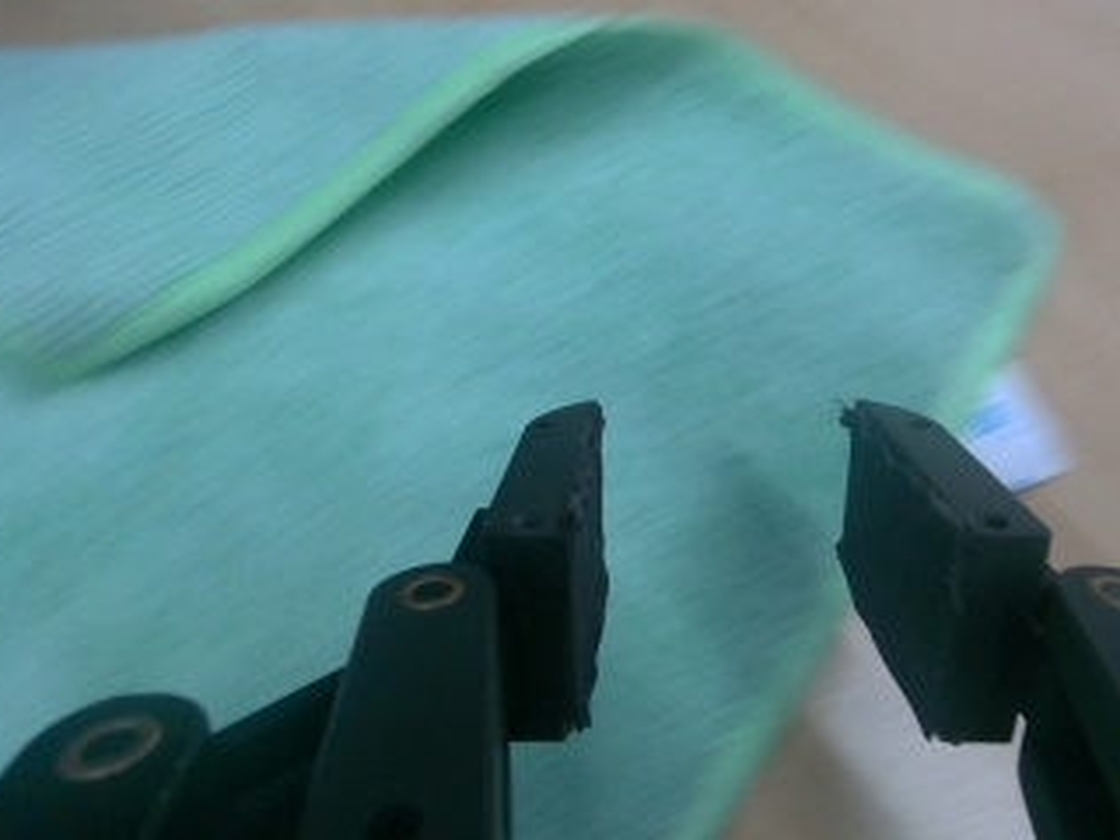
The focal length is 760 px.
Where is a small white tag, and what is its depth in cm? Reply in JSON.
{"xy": [1013, 435], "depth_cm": 13.9}
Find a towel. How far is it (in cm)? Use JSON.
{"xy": [313, 243], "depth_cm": 15.7}
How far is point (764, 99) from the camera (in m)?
0.17
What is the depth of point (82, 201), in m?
0.16
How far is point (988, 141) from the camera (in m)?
0.17
